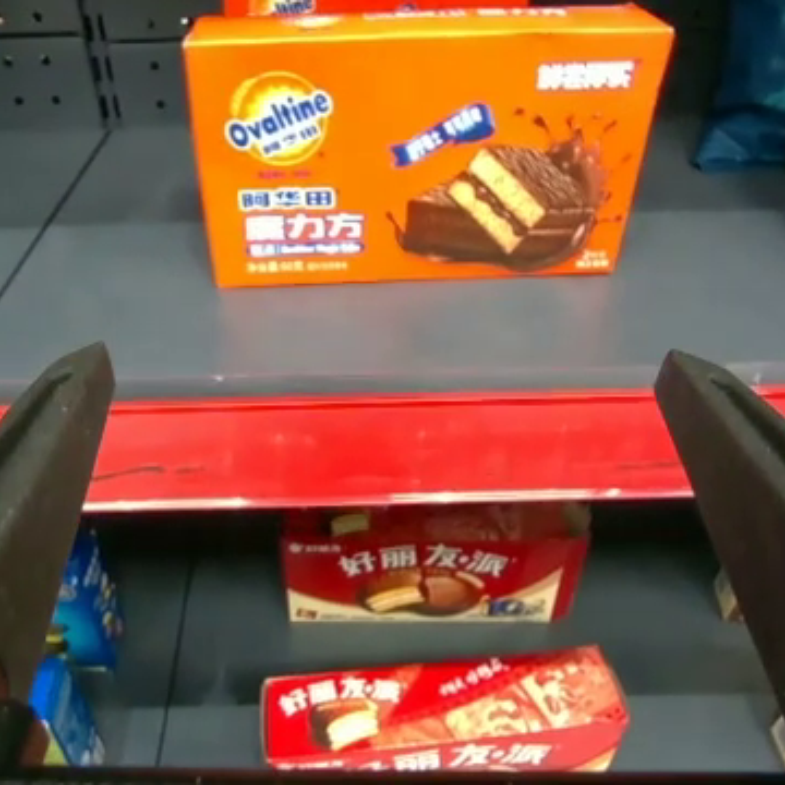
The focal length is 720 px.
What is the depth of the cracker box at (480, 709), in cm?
49.8
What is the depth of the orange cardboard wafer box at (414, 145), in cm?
29.2
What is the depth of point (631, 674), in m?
0.63
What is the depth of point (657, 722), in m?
0.60
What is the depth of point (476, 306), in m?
0.31
